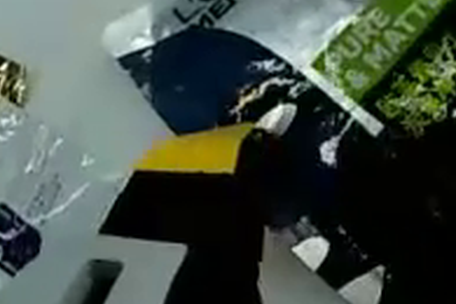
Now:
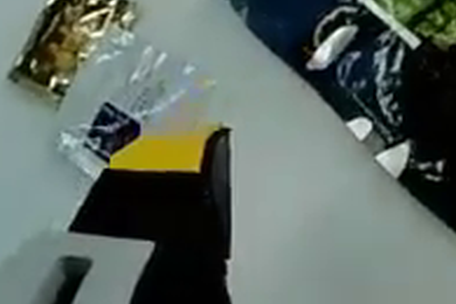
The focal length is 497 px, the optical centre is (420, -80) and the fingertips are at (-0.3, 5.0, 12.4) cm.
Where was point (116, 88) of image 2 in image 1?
[12, 182]
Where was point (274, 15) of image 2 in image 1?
[185, 91]
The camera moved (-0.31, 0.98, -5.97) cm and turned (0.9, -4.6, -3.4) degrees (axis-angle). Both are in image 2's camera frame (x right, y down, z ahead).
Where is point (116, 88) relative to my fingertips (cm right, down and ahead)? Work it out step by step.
Match in image 1: (12, 182)
Lens distortion: too large to triangulate
Estimated depth ≈ 17.3 cm
Right of the camera ≈ -12.9 cm
Down from the camera ≈ 7.2 cm
Offset = (right, down, depth) - fingertips = (-12.9, 7.2, 17.3) - (-0.3, 5.0, 12.4) = (-12.6, 2.2, 4.9) cm
Between the fingers? no
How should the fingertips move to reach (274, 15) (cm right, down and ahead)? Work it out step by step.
Match in image 1: (185, 91)
Lens distortion: too large to triangulate
Estimated depth ≈ 19.5 cm
Right of the camera ≈ -6.0 cm
Down from the camera ≈ 3.9 cm
Offset = (right, down, depth) - fingertips = (-6.0, 3.9, 19.5) - (-0.3, 5.0, 12.4) = (-5.7, -1.1, 7.1) cm
Between the fingers? no
